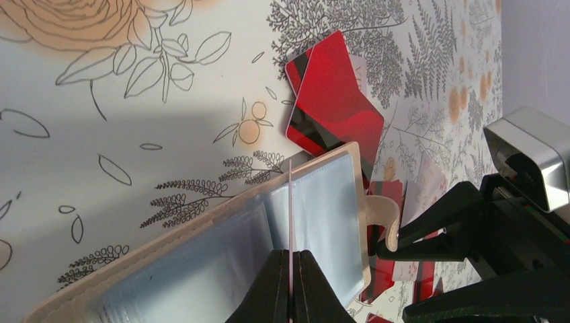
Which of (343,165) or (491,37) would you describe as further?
(491,37)

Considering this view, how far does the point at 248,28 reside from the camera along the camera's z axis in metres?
0.125

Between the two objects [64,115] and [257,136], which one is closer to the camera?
[64,115]

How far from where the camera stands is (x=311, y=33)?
154 millimetres

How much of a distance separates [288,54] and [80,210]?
0.107m

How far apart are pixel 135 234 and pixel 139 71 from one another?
5.4cm

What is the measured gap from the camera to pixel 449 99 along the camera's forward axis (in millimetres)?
322

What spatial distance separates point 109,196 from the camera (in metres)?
0.090

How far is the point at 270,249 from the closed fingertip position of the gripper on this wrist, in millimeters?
40

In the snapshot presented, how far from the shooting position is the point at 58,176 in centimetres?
8.1

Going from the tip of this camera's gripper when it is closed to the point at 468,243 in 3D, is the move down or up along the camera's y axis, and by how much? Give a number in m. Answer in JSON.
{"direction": "down", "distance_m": 0.025}

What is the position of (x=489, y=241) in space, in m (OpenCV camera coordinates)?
(0.143, 0.057, 0.202)

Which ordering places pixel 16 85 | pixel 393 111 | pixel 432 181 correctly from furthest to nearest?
pixel 432 181, pixel 393 111, pixel 16 85

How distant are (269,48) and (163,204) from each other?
0.083 meters

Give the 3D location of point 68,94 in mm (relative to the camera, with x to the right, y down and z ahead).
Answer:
(-62, -19, 82)

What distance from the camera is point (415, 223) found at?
0.199m

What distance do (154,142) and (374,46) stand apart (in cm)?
16.3

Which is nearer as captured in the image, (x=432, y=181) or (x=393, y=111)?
(x=393, y=111)

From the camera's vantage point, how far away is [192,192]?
0.362 feet

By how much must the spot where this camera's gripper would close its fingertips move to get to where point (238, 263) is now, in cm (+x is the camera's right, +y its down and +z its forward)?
(-2.2, 0.9, 2.7)

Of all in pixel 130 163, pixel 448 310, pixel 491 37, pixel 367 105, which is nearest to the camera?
pixel 130 163

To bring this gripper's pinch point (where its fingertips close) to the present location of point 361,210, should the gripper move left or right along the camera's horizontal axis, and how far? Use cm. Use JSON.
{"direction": "right", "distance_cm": 4.6}

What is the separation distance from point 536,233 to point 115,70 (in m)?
0.219

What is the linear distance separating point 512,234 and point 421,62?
0.161 metres

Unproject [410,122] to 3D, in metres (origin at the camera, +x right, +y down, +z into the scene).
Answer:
(0.107, -0.033, 0.249)

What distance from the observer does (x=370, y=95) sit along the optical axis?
0.201 meters

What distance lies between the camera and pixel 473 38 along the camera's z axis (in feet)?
1.252
